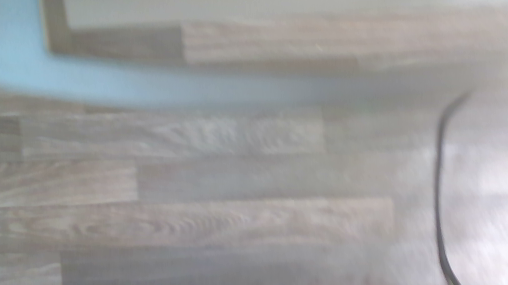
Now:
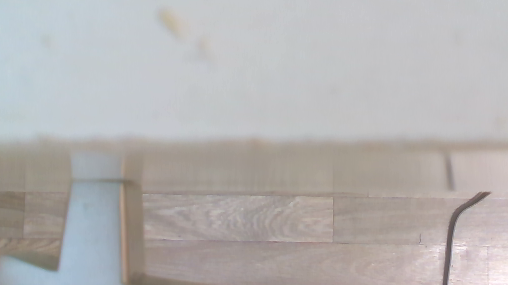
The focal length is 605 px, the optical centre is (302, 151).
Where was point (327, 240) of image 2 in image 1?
[320, 150]
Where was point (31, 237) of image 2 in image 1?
[30, 160]
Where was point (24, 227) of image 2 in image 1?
[22, 151]
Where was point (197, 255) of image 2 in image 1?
[194, 171]
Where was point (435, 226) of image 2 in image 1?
[425, 129]
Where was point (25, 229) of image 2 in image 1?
[23, 153]
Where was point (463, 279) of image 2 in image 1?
[456, 181]
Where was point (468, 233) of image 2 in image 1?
[458, 135]
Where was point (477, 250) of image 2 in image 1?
[468, 152]
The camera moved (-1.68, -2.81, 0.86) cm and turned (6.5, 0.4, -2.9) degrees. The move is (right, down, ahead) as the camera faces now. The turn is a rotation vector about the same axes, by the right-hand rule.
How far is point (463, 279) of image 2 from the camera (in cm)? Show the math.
In image 1: (456, 181)
Lens distortion: small
Without the rotation = (456, 181) rotated by (-6.5, -0.4, 2.9) degrees = (450, 258)
Disparity in y = 258 - 279 = -21 px
Pixels from centre = 258 - 151 = 107 px
Depth = (focal length * move down - pixels from centre * move ahead) / disparity = (605 * (-2.81) - 107 * 0.86) / (-21) = (-1700.05 - 92.02) / (-21) = -1792.07 / (-21) = 85.3 cm
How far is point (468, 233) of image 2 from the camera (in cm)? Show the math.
In image 1: (458, 135)
Lens distortion: small
Without the rotation = (458, 135) rotated by (-6.5, -0.4, 2.9) degrees = (453, 212)
Disparity in y = 212 - 233 = -21 px
Pixels from centre = 212 - 151 = 61 px
Depth = (focal length * move down - pixels from centre * move ahead) / disparity = (605 * (-2.81) - 61 * 0.86) / (-21) = (-1700.05 - 52.46) / (-21) = -1752.51 / (-21) = 83.5 cm
